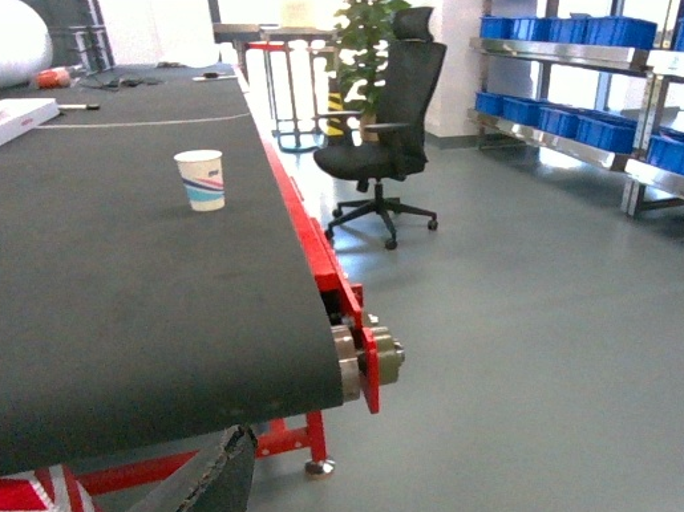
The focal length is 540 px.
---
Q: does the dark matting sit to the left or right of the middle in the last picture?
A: left
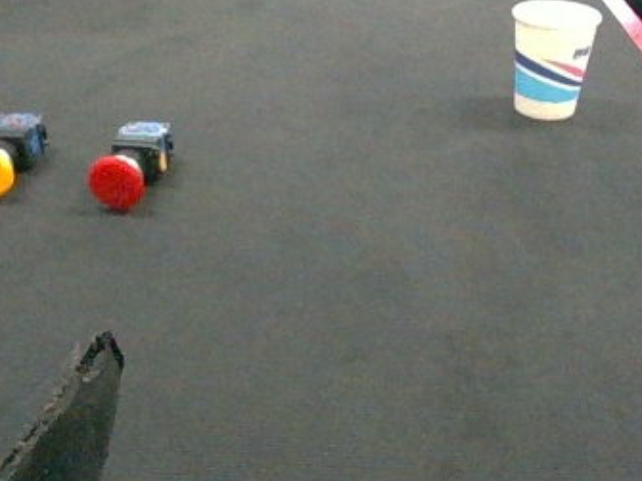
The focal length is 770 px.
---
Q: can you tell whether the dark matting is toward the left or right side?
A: right
